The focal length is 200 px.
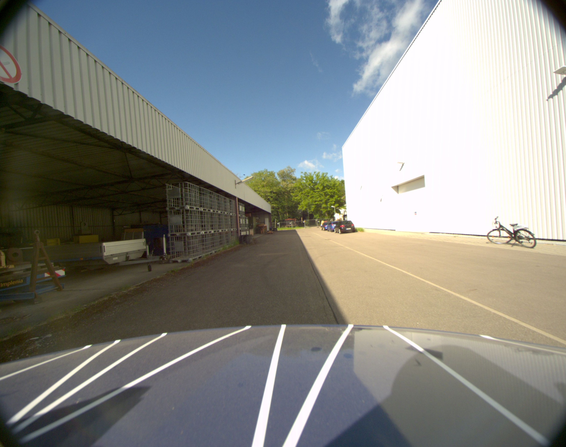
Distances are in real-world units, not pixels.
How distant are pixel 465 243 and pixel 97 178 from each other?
20493mm

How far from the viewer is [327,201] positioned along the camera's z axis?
52853 mm

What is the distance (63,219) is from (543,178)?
2953cm

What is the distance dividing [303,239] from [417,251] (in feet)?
37.3

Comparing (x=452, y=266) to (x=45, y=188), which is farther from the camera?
(x=45, y=188)

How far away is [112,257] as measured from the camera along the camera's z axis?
21.3ft

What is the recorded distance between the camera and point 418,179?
643 inches

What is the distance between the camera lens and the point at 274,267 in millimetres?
7619

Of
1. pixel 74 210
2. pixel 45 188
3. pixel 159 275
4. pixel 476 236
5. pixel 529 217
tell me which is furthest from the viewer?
pixel 74 210

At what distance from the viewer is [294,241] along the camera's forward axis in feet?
56.6

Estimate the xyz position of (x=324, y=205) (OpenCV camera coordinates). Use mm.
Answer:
(10040, -4944, 49240)

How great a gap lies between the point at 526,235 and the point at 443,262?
3235 mm

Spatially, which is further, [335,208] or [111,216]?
[335,208]

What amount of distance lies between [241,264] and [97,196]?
49.2 ft

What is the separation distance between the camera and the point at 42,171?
975cm

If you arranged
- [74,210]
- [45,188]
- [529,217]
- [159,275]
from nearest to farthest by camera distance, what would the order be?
[159,275] < [529,217] < [45,188] < [74,210]

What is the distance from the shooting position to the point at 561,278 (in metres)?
4.59

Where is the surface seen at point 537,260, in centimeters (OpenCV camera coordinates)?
(780, 105, 611)

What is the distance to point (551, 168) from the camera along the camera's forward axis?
24.5 ft

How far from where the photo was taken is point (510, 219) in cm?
902

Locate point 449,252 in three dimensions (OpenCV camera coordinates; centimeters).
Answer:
(699, 112, 838)

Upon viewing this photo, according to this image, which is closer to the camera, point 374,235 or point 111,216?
point 374,235

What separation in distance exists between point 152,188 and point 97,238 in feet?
19.8
